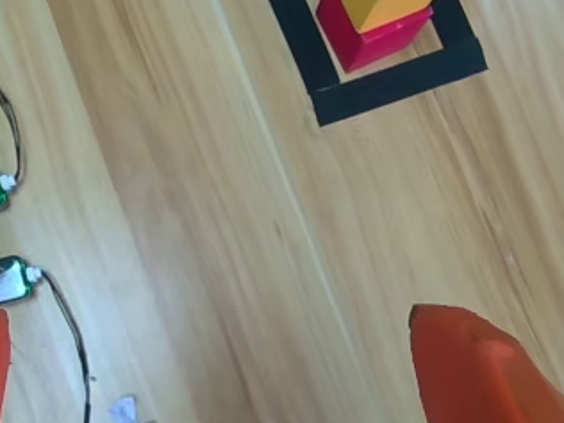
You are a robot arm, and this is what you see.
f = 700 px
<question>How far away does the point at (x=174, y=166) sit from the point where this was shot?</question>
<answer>Depth: 15.3 inches.</answer>
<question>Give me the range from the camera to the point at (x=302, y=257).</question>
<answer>I'd say 15.3 inches.</answer>
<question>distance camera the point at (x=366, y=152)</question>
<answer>It's about 16.0 inches away.</answer>
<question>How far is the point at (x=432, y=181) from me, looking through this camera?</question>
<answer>About 16.1 inches from the camera.</answer>
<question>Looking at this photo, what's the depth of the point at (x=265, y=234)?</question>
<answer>15.3 inches.</answer>
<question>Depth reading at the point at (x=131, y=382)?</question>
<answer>About 14.2 inches.</answer>
